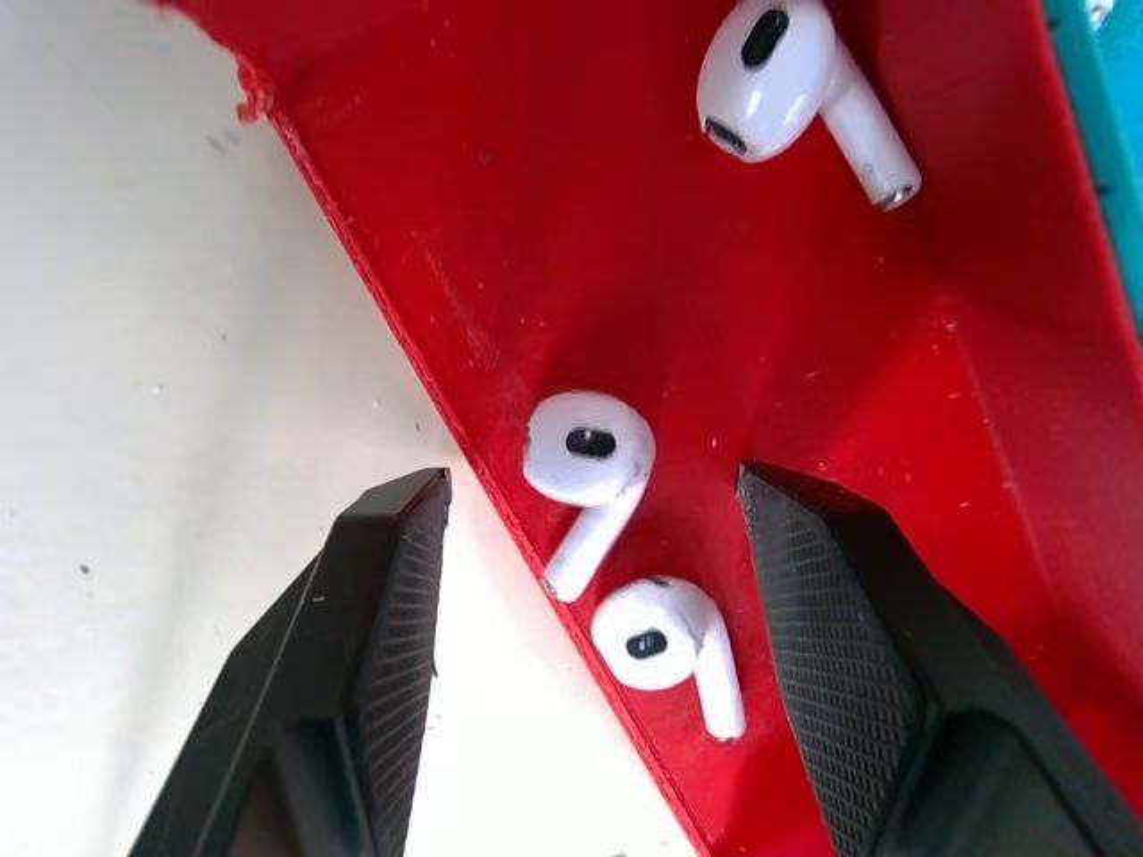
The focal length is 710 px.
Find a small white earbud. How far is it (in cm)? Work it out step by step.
Pixel: (661, 634)
Endpoints: (602, 601), (738, 680)
Size in the image = sqrt((738 - 602)**2 + (680 - 601)**2) = 157 px
Actual size ~ 2.6 cm
Depth = focal length * actual size / size in the image = 710 * 2.6 / 157 = 11.8 cm
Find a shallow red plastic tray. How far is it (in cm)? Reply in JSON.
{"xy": [542, 222], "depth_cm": 10.3}
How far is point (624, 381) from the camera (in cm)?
10.7
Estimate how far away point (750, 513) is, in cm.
10.0
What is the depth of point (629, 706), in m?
0.123
